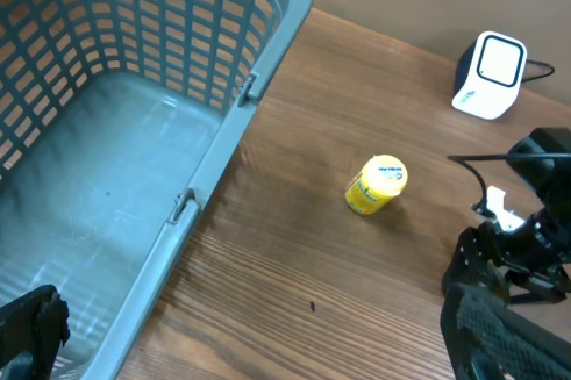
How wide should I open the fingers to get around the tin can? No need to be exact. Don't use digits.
two inches
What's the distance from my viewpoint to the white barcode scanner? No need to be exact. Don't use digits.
twenty-five inches
